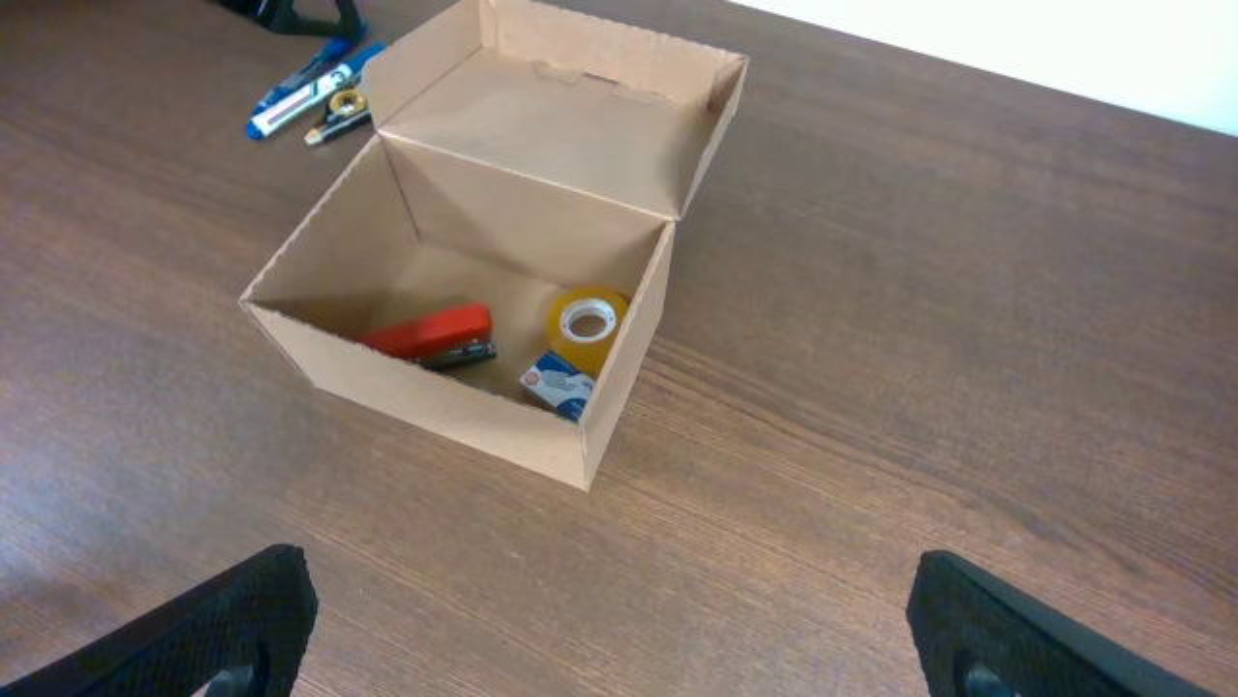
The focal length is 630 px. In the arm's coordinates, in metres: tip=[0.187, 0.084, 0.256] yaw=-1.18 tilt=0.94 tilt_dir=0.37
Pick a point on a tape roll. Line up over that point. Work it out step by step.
Tape roll: at (590, 308)
Where the gripper would land: (605, 664)
Gap right in the picture: about -0.011 m
Gap up in the picture: about 0.211 m
Picture right, in the arm's axes = (cos(yaw), sin(yaw)) = (cos(-1.18), sin(-1.18)) = (0.381, -0.925)
Picture up, in the arm's axes = (-sin(yaw), cos(yaw)) = (0.925, 0.381)
Move = gap right * picture right + gap up * picture up = -0.011 * (0.381, -0.925) + 0.211 * (0.925, 0.381) = (0.191, 0.091) m
Goal = tip + move = (0.187, 0.084) + (0.191, 0.091) = (0.378, 0.175) m
Length of the move = sqrt(0.191^2 + 0.091^2) = 0.212 m
Lined up before the move (within 0.02 m)? 0.212 >= 0.02, so no
